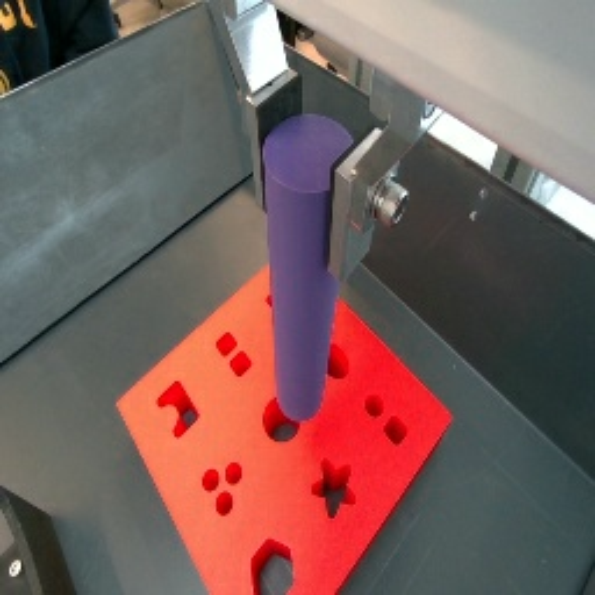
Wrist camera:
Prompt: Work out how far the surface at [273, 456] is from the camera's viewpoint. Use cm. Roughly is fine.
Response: The camera is 32 cm from the surface at [273, 456].

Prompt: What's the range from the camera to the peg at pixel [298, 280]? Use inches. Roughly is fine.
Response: Roughly 6 in from the viewpoint.

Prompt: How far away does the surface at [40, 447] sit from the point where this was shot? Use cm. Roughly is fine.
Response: Somewhere near 38 cm.

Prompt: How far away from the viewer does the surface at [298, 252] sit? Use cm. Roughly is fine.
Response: 14 cm from the camera.

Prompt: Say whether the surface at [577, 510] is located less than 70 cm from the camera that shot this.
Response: Yes.

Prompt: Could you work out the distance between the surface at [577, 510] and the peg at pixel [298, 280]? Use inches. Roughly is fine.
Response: Looks like 14 in.

